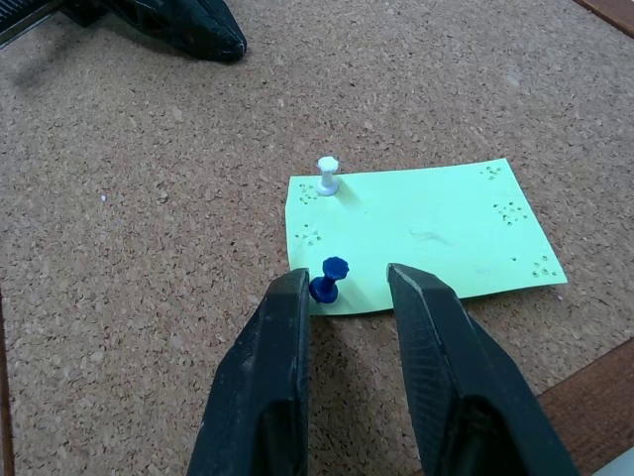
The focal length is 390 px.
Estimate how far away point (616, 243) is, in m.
0.118
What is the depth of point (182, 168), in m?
0.139
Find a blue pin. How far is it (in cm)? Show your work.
Pixel: (322, 288)
Edges: (318, 301), (337, 257)
Size in the image = sqrt((337 - 318)^2 + (301 - 257)^2) = 48 px
Actual size ≈ 1.4 cm
Distance = focal length * actual size / size in the image = 390 * 1.4 / 48 = 11.4 cm
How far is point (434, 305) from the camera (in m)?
0.076
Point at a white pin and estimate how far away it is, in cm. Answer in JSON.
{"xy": [329, 164], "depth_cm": 12.2}
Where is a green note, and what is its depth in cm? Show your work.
Pixel: (461, 223)
Edges: (287, 248), (540, 226)
Size in the image = sqrt((540 - 287)^2 + (248 - 226)^2) = 254 px
Actual size ≈ 7.8 cm
Distance = focal length * actual size / size in the image = 390 * 7.8 / 254 = 12.0 cm
